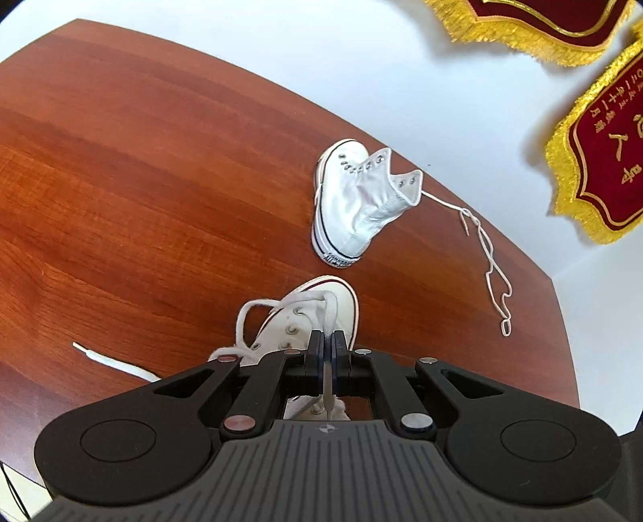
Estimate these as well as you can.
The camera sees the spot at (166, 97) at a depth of 14.1 in.
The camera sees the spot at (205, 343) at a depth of 9.8 in.
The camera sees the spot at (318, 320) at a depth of 10.1 in.
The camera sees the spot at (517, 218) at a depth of 31.0 in.
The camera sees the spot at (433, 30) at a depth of 16.3 in.
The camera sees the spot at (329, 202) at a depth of 14.6 in.
